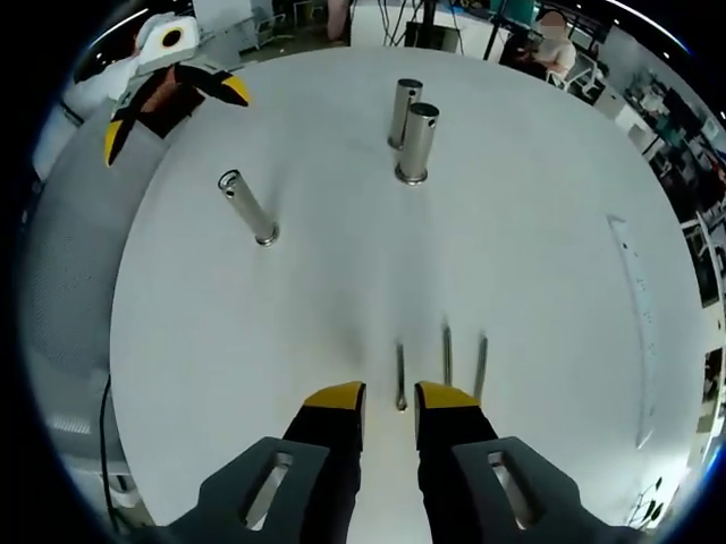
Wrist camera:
So how far is the spot at (x=492, y=230) from the metal pins at (x=419, y=141) (metres)?
Answer: About 0.085 metres apart.
So how far is the spot at (x=199, y=297) from the spot at (x=377, y=119) (metres)?
Answer: About 0.228 metres apart.
So how far is the spot at (x=264, y=119) from the spot at (x=557, y=357) (metres)?
Answer: About 0.362 metres apart.
So how far is the spot at (x=449, y=107) from the spot at (x=201, y=188) (metres)?
Answer: About 0.286 metres apart.
From where this photo was taken, how far away is the metal pins at (x=419, y=141) (metres)?
Answer: Close to 0.138 metres.
I'd like the distance from the camera to the spot at (x=449, y=107). Give it in metres.
Answer: Close to 0.225 metres.
Along the viewing direction, how far away is the spot at (x=557, y=357) (metres)?
Answer: Depth: 0.133 metres.
